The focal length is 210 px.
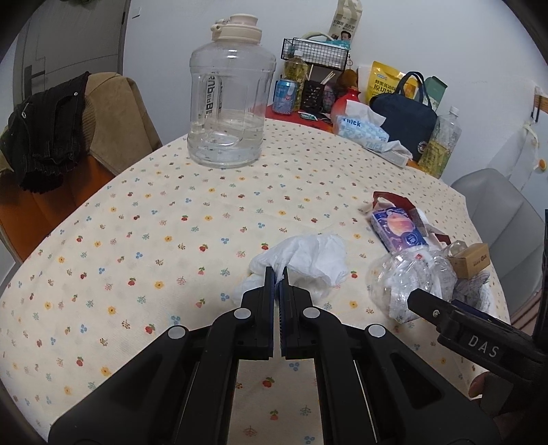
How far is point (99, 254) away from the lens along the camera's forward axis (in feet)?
0.486

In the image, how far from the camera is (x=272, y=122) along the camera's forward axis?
0.502 m

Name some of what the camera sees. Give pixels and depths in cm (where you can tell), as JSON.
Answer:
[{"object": "flowered tablecloth", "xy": [154, 240], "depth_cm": 17.7}, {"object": "big clear water jug", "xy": [229, 103]}, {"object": "crumpled white tissue", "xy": [308, 257], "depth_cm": 13.2}]

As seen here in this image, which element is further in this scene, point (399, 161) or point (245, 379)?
point (399, 161)

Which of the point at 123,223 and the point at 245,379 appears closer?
the point at 245,379

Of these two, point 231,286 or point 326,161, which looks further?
point 326,161

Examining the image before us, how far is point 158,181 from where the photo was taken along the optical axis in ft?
0.800

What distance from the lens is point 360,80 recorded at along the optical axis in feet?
2.263

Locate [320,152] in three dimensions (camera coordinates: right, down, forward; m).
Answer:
(0.093, -0.134, 0.398)

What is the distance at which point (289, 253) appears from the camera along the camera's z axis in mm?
129

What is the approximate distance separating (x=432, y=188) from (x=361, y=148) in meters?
0.211

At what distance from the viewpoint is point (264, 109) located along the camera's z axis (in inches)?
11.23

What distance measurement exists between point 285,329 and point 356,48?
1.038 meters

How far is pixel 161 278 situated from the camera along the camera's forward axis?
0.491 feet

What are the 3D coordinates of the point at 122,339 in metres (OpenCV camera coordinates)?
(-0.109, 0.086, 0.103)

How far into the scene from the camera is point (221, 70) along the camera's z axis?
20.2 cm

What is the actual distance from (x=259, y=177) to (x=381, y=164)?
31.4cm

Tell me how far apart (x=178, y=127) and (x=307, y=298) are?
130.1 cm
